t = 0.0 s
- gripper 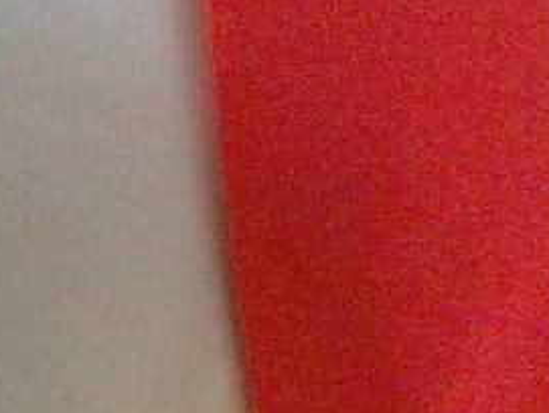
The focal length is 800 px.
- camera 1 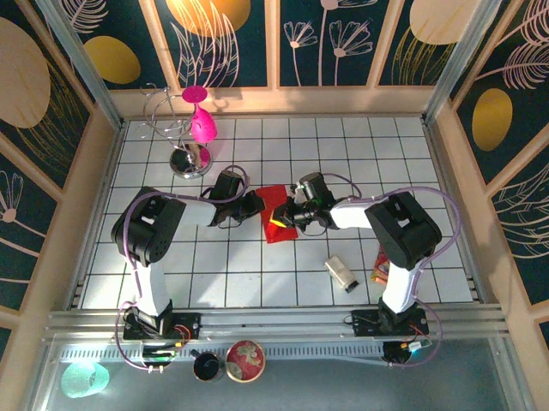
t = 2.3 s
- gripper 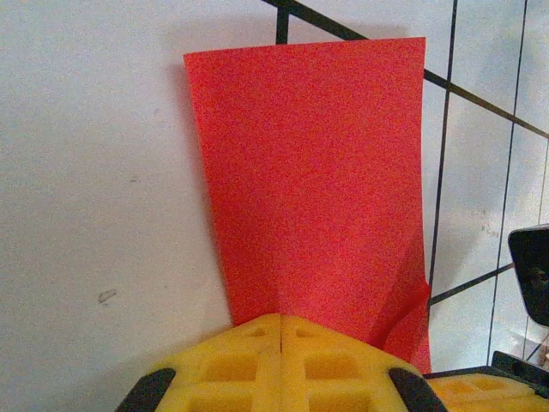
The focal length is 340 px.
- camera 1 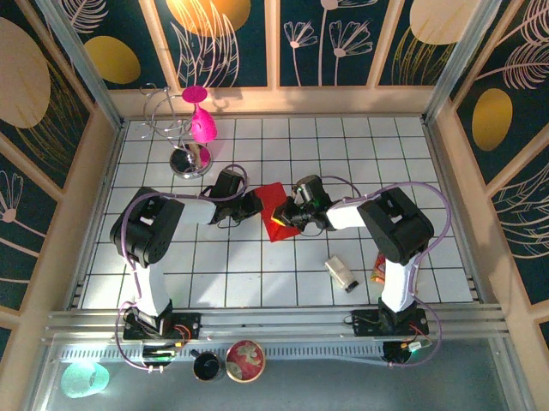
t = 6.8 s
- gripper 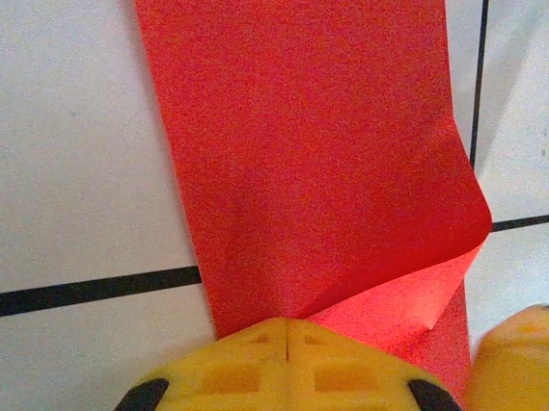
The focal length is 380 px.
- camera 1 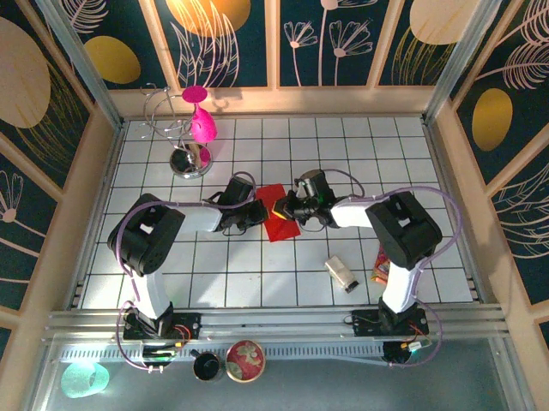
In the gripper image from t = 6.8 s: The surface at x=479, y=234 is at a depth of 14.0 centimetres.
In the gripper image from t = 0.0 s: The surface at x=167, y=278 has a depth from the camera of 7.8 centimetres.
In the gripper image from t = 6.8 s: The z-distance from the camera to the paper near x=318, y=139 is 9.4 centimetres.
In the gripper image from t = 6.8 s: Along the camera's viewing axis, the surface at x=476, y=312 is 15.5 centimetres out.
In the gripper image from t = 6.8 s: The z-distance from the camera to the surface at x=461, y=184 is 13.3 centimetres.
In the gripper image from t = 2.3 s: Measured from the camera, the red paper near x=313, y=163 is 9.6 centimetres away.
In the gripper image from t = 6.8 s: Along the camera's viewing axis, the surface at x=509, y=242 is 16.5 centimetres out.
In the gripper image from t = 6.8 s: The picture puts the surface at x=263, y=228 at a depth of 8.8 centimetres.
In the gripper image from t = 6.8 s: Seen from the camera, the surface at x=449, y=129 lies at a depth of 12.6 centimetres.
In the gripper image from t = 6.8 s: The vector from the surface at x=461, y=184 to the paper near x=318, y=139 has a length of 6.8 centimetres.
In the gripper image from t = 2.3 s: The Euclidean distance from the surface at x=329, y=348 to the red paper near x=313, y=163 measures 4.9 centimetres.
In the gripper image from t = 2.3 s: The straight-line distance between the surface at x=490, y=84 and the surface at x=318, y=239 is 15.6 centimetres.
